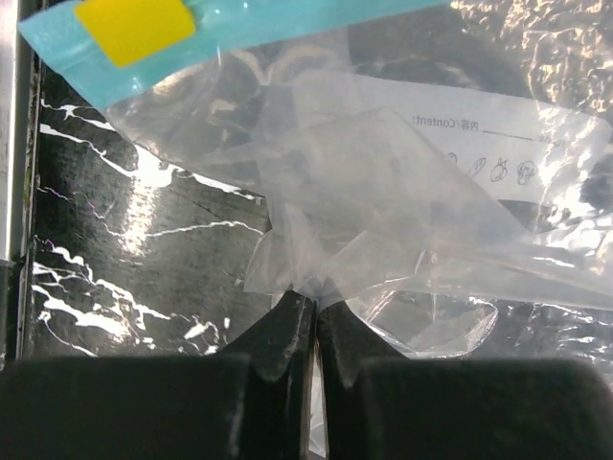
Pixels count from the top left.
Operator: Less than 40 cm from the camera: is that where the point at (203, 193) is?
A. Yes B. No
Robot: A
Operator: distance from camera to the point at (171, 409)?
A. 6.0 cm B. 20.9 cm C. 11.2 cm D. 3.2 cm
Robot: D
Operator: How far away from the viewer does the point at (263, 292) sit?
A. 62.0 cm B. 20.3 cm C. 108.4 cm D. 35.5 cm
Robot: B
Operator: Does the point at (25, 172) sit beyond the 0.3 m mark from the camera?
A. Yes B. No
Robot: B
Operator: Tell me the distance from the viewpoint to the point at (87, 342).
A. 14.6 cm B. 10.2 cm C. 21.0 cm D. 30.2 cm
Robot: C
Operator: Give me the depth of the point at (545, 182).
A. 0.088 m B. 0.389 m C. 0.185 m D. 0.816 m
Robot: C
